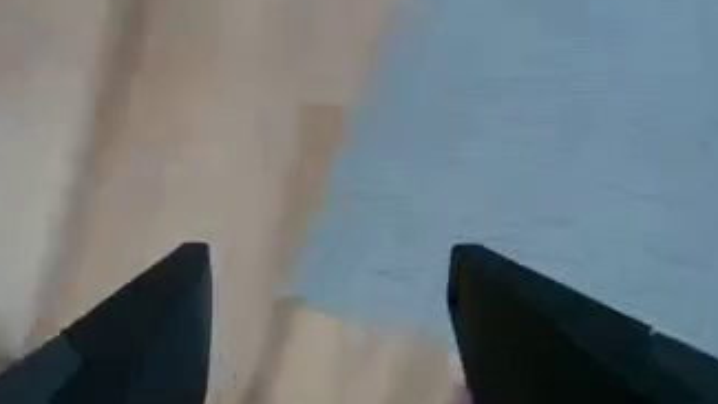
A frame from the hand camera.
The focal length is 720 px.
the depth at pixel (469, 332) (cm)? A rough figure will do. 10 cm
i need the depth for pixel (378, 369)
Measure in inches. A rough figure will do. 11 in
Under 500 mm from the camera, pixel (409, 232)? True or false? true
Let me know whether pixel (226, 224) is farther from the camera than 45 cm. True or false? false
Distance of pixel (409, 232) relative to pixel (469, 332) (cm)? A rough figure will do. 16 cm
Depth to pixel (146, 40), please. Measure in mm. 208 mm
